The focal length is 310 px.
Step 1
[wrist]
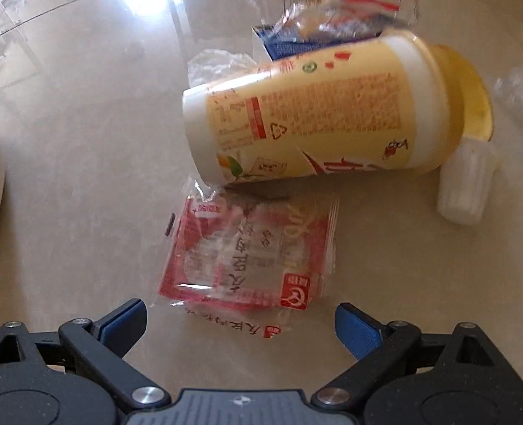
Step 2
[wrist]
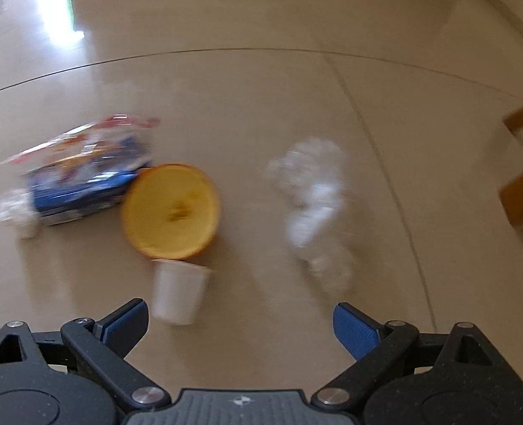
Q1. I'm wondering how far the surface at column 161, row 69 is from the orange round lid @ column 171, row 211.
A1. 20.0 cm.

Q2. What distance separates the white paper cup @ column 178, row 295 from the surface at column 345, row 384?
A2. 17.2 cm.

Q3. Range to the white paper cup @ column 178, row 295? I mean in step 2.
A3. 21.3 cm.

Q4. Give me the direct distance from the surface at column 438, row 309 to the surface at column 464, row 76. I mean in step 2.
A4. 50.7 cm.

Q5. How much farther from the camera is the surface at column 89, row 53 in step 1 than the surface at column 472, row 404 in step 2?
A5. 16.8 cm.

